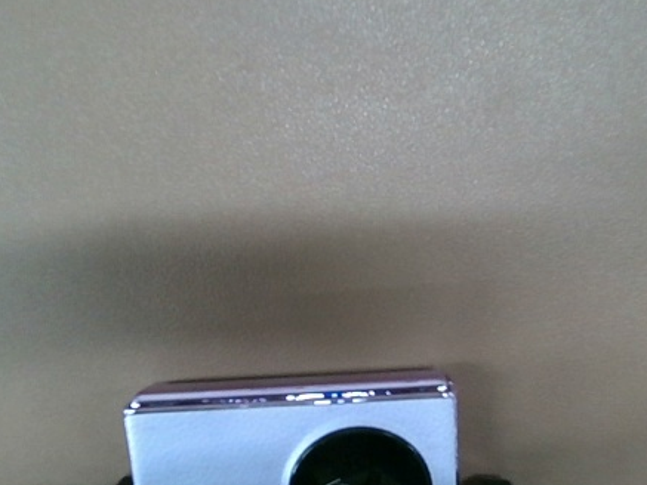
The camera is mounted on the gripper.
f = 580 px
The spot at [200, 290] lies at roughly 5 inches from the camera.
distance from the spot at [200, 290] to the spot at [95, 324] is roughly 1 inch
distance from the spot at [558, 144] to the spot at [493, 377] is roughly 2 inches
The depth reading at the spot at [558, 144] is 5 inches.
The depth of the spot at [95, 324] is 5 inches.
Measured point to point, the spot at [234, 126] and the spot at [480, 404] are 3 inches apart.
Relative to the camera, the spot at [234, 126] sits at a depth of 5 inches.
